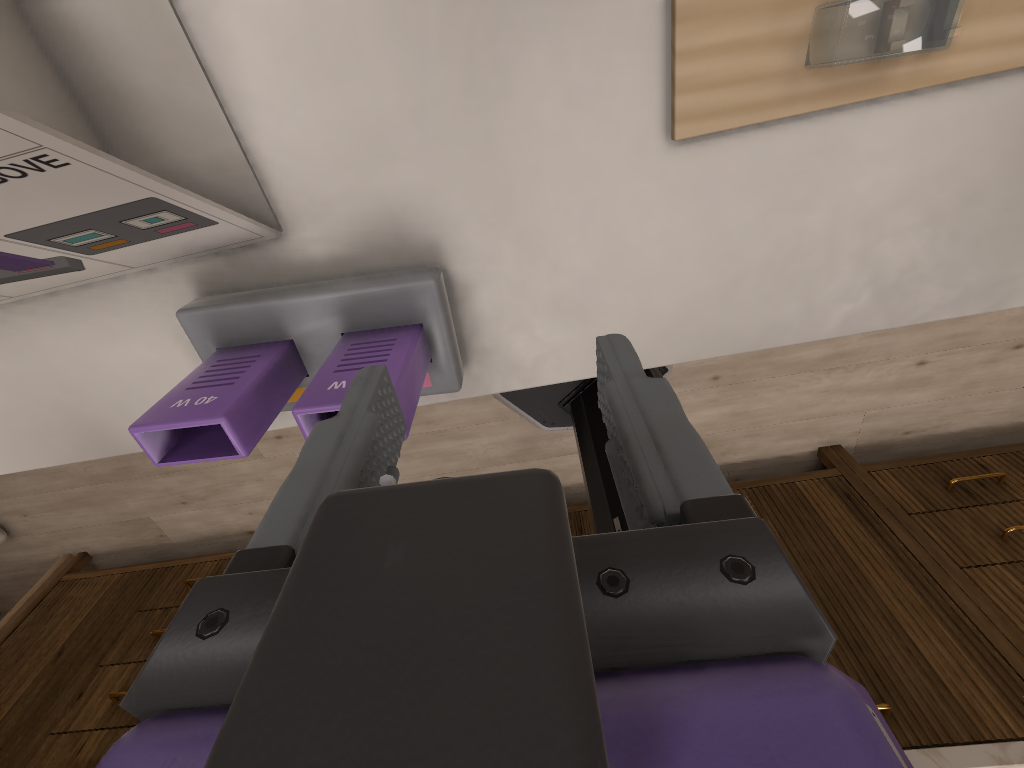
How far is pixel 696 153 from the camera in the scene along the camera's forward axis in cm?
28.9

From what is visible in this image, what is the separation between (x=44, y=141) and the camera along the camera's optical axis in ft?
0.56

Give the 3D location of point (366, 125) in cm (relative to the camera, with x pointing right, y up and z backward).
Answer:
(-9.1, 16.2, -28.0)

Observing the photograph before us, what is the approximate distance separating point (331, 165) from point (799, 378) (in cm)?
149.0

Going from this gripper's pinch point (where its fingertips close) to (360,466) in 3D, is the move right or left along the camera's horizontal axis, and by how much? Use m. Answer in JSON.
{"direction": "left", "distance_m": 0.033}

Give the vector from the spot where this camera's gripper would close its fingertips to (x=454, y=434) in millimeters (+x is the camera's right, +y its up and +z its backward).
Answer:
(-187, -169, -1333)

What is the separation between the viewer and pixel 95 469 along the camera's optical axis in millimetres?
1564

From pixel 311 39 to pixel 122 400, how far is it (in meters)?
0.34

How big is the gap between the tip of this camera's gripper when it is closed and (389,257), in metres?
0.21

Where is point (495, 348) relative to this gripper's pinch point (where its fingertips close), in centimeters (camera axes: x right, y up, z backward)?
(-0.8, 2.9, -20.8)

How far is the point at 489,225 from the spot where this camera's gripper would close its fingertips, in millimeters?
191

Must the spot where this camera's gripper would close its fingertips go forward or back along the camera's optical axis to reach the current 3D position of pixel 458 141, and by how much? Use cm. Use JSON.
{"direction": "forward", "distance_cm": 12.7}

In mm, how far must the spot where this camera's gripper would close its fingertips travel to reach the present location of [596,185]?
204

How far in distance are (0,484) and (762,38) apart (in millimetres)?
2459

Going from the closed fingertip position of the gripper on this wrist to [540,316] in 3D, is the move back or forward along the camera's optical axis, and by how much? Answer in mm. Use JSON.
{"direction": "forward", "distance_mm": 193}

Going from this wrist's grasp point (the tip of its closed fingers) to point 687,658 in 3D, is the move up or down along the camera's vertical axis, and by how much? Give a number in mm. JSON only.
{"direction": "down", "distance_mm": 35}

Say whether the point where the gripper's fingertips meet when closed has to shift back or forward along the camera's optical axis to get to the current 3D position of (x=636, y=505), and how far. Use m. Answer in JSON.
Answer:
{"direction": "back", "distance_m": 0.046}

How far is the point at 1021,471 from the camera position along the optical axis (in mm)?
1316

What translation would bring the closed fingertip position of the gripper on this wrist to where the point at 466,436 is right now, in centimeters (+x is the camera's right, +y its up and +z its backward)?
(-14.7, -17.6, -133.8)

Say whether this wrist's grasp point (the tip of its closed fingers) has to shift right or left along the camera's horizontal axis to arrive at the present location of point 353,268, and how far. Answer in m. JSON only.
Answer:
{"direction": "left", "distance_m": 0.111}
